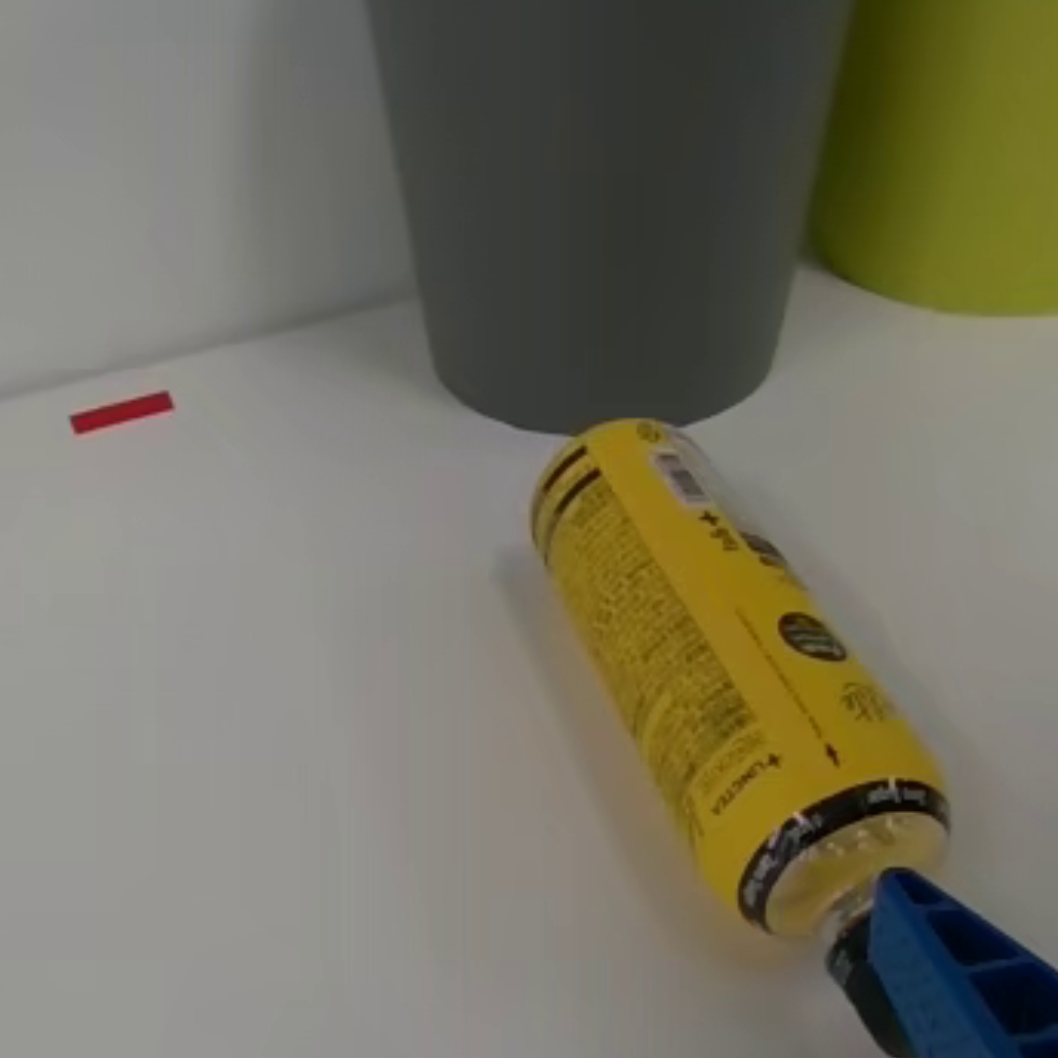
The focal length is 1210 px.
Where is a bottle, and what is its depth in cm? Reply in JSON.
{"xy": [791, 782], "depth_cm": 27.7}
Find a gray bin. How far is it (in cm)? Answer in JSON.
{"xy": [610, 44], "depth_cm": 39.3}
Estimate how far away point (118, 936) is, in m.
0.325
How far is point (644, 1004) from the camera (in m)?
0.297
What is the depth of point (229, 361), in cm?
58.6
